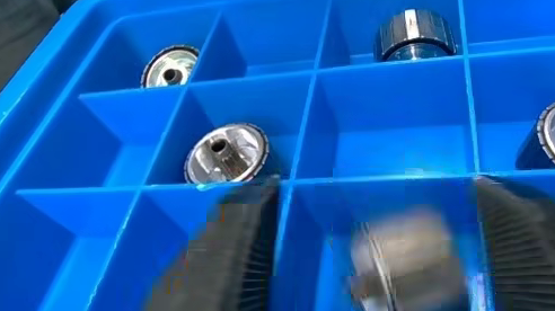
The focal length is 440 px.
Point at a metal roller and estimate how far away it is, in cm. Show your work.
Position in the image: (416, 34)
Edge pixels: (376, 36), (452, 33)
Apparent span = √((452 - 376)² + (36 - 33)²) = 76 px
True span ≈ 2.7 cm
Depth = focal length · true span / apparent span = 440 · 2.7 / 76 = 15.6 cm
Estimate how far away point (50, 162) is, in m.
0.167
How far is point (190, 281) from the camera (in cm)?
6.6
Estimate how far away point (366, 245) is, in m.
0.116
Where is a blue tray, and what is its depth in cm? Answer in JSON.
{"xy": [86, 209], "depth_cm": 15.6}
